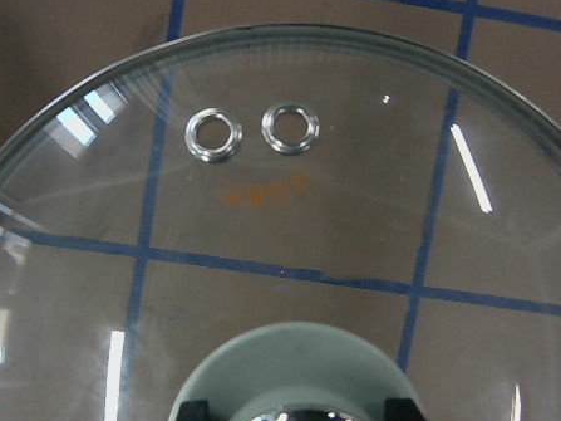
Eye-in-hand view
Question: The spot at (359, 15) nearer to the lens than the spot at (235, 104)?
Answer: Nope

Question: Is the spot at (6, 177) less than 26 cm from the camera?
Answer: Yep

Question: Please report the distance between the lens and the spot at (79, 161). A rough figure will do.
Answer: 20 cm

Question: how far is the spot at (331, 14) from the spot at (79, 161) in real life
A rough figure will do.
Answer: 32 cm

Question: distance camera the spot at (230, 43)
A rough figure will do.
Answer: 19 cm

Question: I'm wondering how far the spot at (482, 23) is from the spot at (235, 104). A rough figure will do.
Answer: 35 cm

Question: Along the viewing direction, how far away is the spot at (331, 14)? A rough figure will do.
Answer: 47 cm

